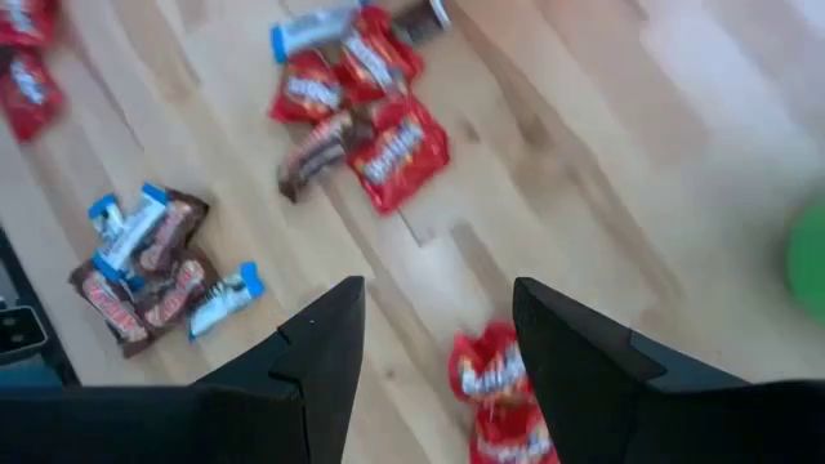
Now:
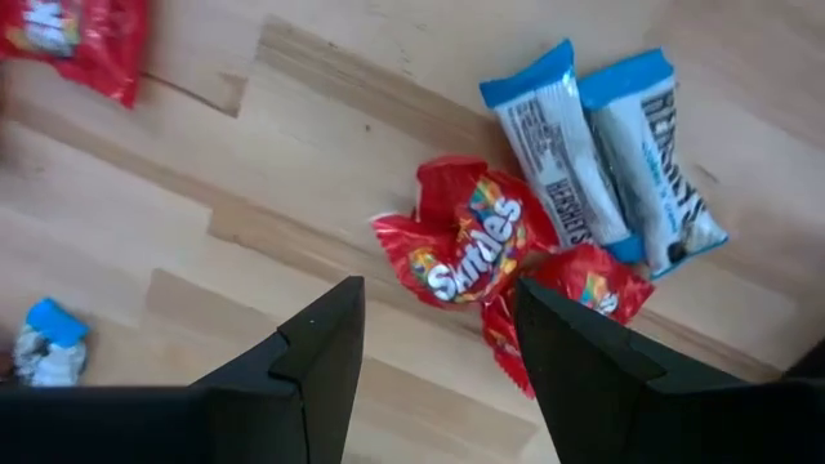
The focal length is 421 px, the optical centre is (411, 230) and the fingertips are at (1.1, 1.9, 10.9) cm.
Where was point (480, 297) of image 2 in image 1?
[483, 401]
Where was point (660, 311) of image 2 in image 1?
out of view
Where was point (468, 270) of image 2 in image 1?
[486, 382]
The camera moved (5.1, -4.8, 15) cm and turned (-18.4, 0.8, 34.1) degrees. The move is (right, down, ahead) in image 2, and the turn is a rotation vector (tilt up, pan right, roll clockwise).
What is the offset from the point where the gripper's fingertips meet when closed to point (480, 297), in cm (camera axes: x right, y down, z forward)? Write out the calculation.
In image 1: (483, 401)
Lens distortion: small
With the camera's turn undone = (483, 401) rotated by (18.4, -0.8, -34.1) degrees = (514, 202)
Disparity in y = 202 − 297 = -95 px
Pixels from centre = 202 − 230 = -28 px
Depth = (focal length × move down − pixels from centre × move ahead) / disparity = (421 × (-4.8) − (-28) × 15) / (-95) = (-2020.8 − (-420)) / (-95) = -1600.8 / (-95) = 16.9 cm
Right of the camera = (x − centre x) × depth / focal length = (480 − 411) × 16.9 / 421 = 2.8 cm
Down from the camera = (y − centre y) × depth / focal length = (297 − 230) × 16.9 / 421 = 2.7 cm
From the fingertips = (right, down, depth) − fingertips = (2.8, 2.7, 16.9) − (1.1, 1.9, 10.9) = (1.7, 0.8, 6.0) cm
Would the fingertips close on that exact spot? no
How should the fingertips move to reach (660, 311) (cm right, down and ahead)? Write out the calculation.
In image 1: out of view, so can't triangulate
Depth ≈ 19.2 cm
Right of the camera ≈ 11.5 cm
Down from the camera ≈ 3.8 cm
From the fingertips = (right, down, depth) − fingertips = (11.5, 3.8, 19.2) − (1.1, 1.9, 10.9) = (10.4, 1.9, 8.3) cm
Would the fingertips close on that exact spot? no
